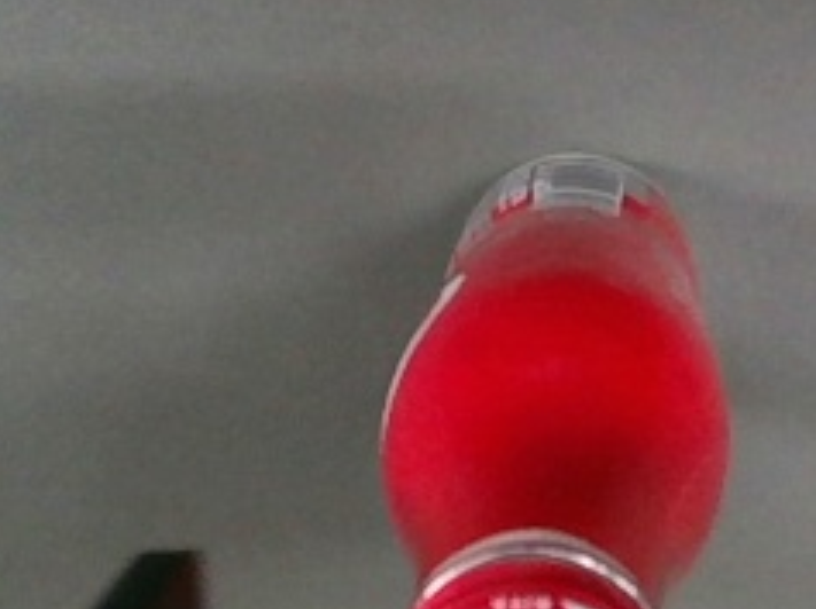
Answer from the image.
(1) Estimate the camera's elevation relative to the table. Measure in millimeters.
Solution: 295
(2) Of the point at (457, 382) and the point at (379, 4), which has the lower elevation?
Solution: point at (379, 4)
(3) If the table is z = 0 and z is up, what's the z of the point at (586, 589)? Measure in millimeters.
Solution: 176
